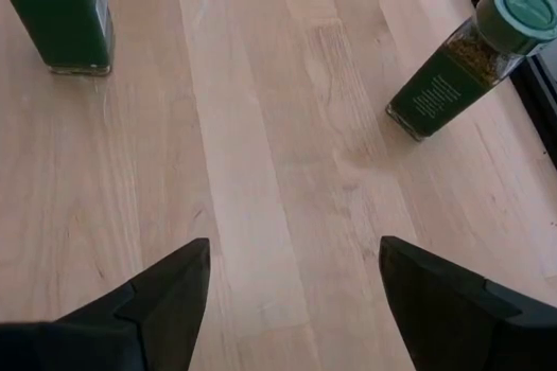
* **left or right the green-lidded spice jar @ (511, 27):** right
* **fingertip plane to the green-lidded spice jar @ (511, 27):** 105 mm
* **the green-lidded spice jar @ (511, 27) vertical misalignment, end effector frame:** 75 mm up
